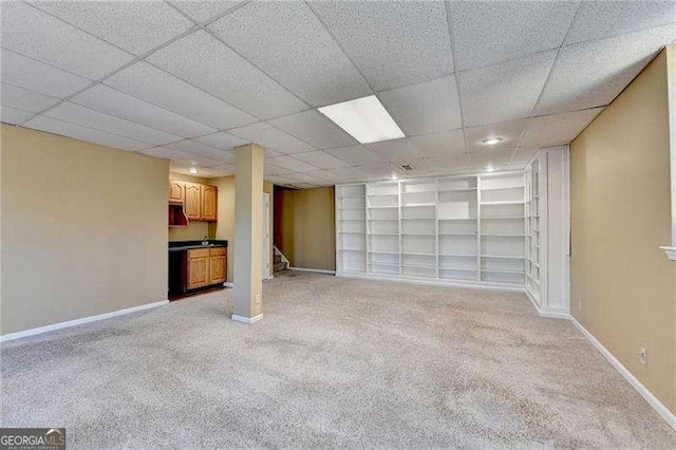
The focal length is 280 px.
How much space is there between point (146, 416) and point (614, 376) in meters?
3.68

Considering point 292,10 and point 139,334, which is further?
point 139,334

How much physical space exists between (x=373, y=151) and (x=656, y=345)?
3.53 meters

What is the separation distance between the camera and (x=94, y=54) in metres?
1.92

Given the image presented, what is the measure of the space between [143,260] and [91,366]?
7.24 feet

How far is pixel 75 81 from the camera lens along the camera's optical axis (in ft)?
7.48

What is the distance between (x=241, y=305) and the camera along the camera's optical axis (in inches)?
152

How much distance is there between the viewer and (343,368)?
8.43 feet

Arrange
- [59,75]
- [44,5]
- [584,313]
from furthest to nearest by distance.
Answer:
[584,313] → [59,75] → [44,5]

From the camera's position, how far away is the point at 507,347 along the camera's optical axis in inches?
119

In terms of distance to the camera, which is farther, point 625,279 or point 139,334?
point 139,334

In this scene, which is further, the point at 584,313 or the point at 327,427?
the point at 584,313

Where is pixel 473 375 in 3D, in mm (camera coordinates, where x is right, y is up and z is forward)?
(1177, -1305, 2438)

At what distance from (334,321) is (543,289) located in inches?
123

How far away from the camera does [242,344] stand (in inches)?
121

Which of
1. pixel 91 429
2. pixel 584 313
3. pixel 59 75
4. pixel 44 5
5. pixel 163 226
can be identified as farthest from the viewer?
pixel 163 226

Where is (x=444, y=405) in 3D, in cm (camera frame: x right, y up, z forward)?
(76, -130, 203)

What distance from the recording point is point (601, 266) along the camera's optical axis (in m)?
2.88

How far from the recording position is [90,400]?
2.07 m

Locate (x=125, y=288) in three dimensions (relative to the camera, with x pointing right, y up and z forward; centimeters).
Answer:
(-324, -97, 428)

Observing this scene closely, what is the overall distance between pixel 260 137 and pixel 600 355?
174 inches

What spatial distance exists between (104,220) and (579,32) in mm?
5496

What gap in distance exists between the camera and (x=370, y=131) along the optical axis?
3.59 metres
